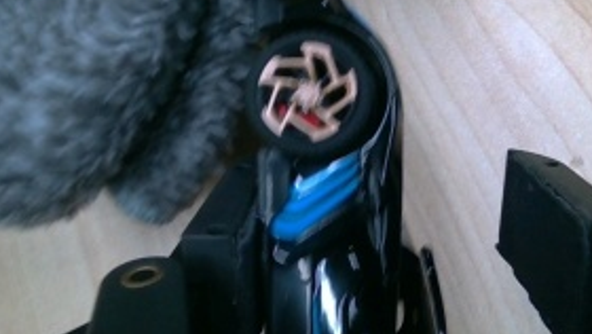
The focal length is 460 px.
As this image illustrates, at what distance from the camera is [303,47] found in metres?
0.081

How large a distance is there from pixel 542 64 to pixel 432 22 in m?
0.039

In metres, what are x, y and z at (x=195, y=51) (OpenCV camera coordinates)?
(-0.022, -0.025, 0.104)

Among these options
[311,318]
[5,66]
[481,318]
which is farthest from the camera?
[481,318]

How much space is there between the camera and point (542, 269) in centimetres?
7.7

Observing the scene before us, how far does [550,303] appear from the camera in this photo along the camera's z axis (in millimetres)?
74

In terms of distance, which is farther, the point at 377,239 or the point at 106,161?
the point at 106,161

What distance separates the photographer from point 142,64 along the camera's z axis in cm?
10.5

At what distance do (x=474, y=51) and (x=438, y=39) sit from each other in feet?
0.041

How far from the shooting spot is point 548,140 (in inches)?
5.45

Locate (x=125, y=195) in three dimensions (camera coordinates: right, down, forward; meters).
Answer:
(-0.045, 0.008, 0.131)

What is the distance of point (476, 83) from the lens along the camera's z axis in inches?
5.59

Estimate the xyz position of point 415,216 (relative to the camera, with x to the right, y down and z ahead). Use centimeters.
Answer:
(3.7, 1.5, 13.9)

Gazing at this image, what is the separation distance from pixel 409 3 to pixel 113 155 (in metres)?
0.100

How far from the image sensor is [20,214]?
0.352 ft

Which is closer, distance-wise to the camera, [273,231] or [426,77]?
[273,231]

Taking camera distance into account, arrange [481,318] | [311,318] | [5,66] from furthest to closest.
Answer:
1. [481,318]
2. [5,66]
3. [311,318]

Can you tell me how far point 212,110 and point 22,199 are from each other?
4.4cm

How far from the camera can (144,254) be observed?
0.471 ft

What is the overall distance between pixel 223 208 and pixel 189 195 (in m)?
0.050

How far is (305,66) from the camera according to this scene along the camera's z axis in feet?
0.265

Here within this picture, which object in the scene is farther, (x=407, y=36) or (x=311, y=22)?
(x=407, y=36)
